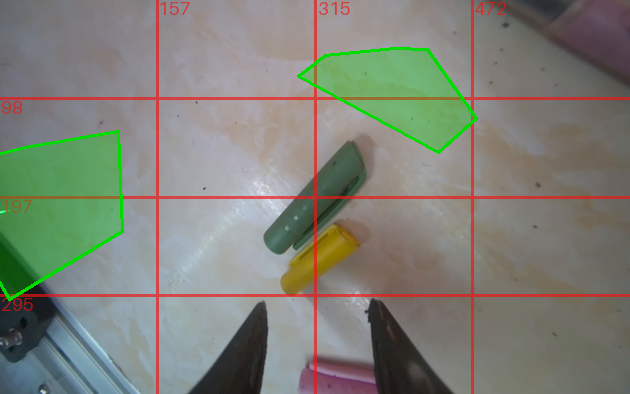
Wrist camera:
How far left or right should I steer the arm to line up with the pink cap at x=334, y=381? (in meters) right 0.009 meters
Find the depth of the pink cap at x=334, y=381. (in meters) 0.110 meters
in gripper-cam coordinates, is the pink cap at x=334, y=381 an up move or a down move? down
